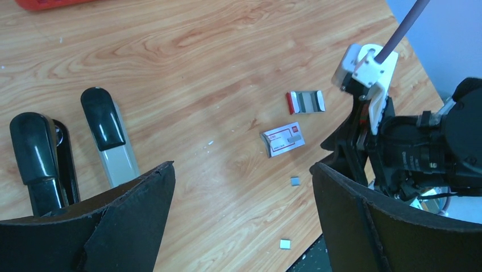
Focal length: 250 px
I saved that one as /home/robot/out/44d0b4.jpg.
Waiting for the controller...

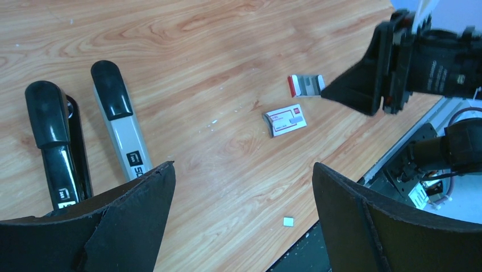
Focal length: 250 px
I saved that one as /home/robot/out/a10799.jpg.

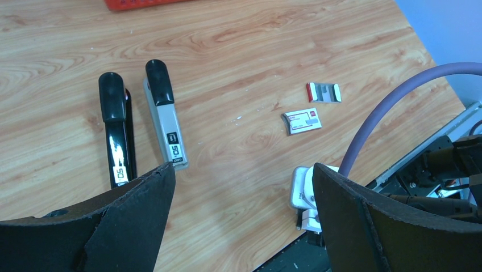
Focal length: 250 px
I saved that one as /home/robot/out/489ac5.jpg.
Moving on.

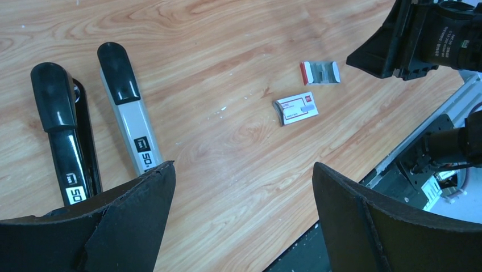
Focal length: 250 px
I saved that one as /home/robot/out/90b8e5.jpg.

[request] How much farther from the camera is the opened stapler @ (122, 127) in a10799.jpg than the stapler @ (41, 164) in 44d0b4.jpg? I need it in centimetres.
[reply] 4.3 cm
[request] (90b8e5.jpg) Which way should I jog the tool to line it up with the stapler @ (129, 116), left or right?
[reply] left
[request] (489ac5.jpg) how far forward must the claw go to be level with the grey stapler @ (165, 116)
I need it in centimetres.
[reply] 14.2 cm
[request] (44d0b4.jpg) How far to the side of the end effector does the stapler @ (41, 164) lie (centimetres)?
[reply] 17.9 cm to the left
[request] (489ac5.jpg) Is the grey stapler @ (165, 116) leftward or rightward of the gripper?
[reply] left
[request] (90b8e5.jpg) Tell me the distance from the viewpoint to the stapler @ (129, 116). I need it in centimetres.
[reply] 25.0 cm
